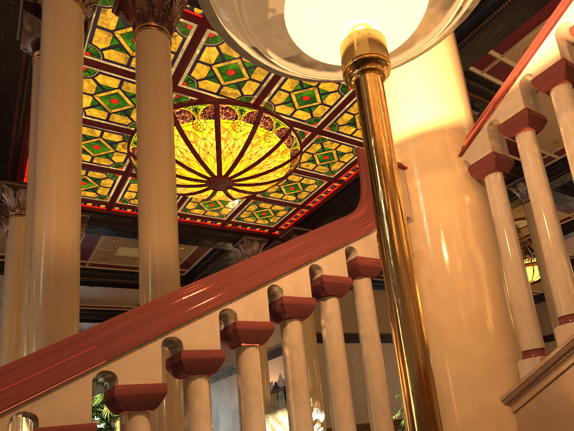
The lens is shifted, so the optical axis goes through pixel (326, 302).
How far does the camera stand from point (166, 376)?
403 cm

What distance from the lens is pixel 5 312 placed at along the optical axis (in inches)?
305

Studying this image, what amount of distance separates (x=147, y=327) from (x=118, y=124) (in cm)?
767

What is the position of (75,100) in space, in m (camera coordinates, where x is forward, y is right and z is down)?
(4.27, -2.21, -1.77)

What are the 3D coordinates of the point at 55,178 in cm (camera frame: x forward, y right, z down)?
(396, -221, -100)

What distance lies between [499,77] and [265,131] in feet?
12.4

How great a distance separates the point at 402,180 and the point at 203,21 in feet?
18.1

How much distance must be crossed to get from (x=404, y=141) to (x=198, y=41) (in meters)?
5.62

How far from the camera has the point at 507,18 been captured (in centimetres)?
613

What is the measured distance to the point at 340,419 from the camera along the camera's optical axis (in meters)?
1.24

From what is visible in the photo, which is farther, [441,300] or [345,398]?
[441,300]

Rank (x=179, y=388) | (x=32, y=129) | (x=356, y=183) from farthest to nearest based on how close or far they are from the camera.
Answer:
(x=356, y=183)
(x=32, y=129)
(x=179, y=388)

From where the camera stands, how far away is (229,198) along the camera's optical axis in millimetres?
9526

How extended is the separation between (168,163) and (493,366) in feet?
13.3

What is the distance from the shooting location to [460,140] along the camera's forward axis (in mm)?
1611

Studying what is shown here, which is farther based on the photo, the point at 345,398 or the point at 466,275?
the point at 466,275

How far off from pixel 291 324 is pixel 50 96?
13.5 ft

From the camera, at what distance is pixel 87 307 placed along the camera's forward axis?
16.1m

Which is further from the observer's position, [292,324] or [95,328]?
[292,324]

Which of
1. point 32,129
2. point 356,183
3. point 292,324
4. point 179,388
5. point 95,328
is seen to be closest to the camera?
point 95,328

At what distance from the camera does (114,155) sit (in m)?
8.30

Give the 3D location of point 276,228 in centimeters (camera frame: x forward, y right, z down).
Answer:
(1190, -123, -180)

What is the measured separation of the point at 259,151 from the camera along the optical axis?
26.4 feet
